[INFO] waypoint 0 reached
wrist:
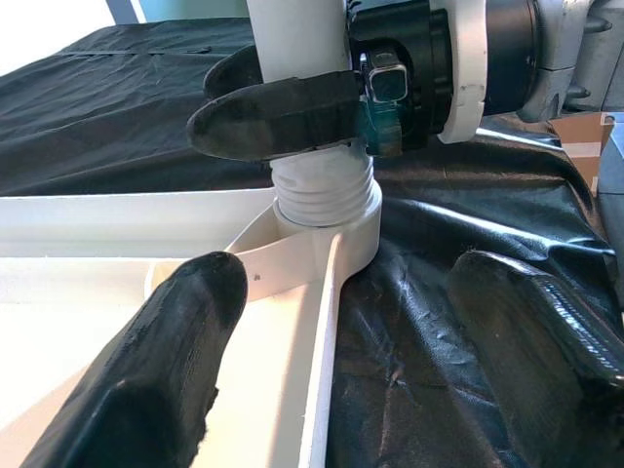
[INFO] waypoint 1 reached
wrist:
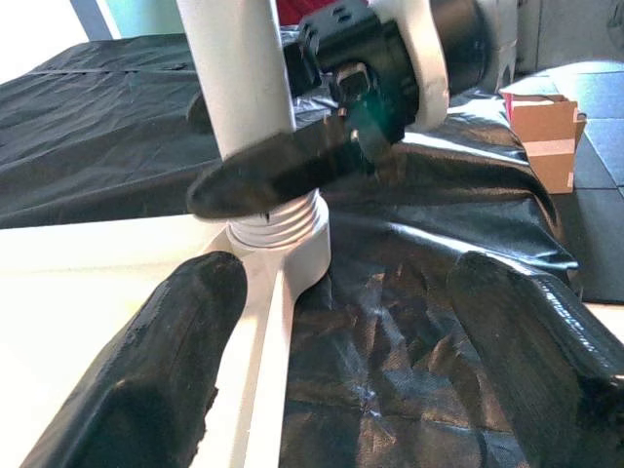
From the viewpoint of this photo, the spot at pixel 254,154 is 16.1 cm away.
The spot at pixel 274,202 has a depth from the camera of 16.7 cm.
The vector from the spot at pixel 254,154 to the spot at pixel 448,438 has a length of 13.0 cm.
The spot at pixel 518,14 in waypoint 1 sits 16.1 cm from the camera.
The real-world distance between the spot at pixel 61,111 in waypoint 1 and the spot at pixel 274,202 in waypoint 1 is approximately 40.0 cm.
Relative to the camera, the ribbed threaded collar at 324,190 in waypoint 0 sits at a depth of 18.4 cm.
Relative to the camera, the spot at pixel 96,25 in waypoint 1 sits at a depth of 72.5 cm.
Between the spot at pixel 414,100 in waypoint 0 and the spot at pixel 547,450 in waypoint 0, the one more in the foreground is the spot at pixel 547,450 in waypoint 0.
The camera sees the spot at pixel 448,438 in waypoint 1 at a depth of 14.3 cm.
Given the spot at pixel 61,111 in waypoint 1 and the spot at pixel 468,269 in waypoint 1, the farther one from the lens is the spot at pixel 61,111 in waypoint 1.
